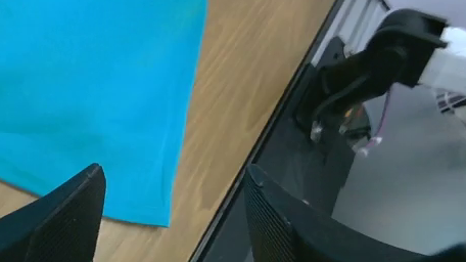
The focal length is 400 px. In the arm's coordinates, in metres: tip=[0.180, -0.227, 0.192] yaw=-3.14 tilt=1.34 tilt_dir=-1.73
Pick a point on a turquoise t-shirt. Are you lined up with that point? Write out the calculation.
Turquoise t-shirt: at (33, 3)
Where the gripper would land if lowered straight down: (40, 231)
Gap right in the picture ≈ -0.035 m
Gap up in the picture ≈ 0.179 m
Picture right, in the arm's axes = (cos(yaw), sin(yaw)) = (cos(-3.14), sin(-3.14)) = (-1.000, -0.002)
Picture up, in the arm's axes = (-sin(yaw), cos(yaw)) = (0.002, -1.000)
Move = gap right × picture right + gap up × picture up = -0.035 × (-1.000, -0.002) + 0.179 × (0.002, -1.000) = (0.035, -0.179) m
Goal = tip + move = (0.180, -0.227) + (0.035, -0.179) = (0.215, -0.406) m
Length of the move = √(0.035² + (-0.179)²) = 0.182 m
Lined up (within 0.02 m)? 0.182 ≥ 0.02, so no
